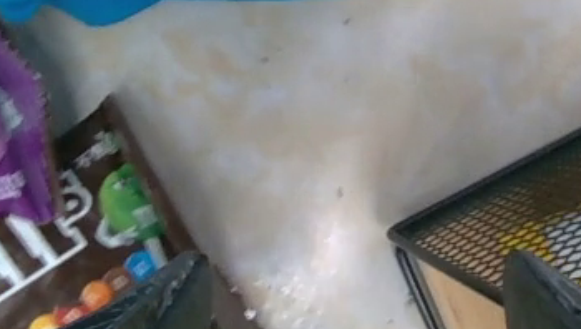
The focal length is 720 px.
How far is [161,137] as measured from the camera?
221mm

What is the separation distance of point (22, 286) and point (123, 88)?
0.061 meters

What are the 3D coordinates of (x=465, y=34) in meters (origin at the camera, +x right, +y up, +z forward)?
(0.059, 0.043, 0.234)

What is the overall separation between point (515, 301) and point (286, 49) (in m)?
0.117

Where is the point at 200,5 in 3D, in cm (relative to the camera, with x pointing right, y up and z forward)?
(-2.6, 4.7, 21.8)

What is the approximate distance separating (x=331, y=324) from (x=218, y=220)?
5.1 cm

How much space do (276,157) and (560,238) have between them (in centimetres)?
9.0

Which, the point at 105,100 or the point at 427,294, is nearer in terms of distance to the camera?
the point at 105,100

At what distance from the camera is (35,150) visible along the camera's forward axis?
0.624 feet

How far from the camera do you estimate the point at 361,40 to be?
228 mm

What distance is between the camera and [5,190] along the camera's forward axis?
188mm

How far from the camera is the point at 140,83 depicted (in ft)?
0.715

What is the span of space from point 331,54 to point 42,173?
91 millimetres

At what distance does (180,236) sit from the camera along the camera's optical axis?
211 millimetres

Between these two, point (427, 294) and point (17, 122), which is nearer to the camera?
point (17, 122)

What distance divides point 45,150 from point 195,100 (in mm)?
48

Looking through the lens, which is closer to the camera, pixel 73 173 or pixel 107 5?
pixel 107 5

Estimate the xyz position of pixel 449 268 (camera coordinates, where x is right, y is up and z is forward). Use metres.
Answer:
(0.044, -0.029, 0.196)

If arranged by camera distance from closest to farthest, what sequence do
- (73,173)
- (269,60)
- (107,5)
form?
(107,5) < (73,173) < (269,60)

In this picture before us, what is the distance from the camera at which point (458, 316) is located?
0.700ft

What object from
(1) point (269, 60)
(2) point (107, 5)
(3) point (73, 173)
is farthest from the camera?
(1) point (269, 60)

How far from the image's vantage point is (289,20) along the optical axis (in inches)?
8.79

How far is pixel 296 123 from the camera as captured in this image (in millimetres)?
227
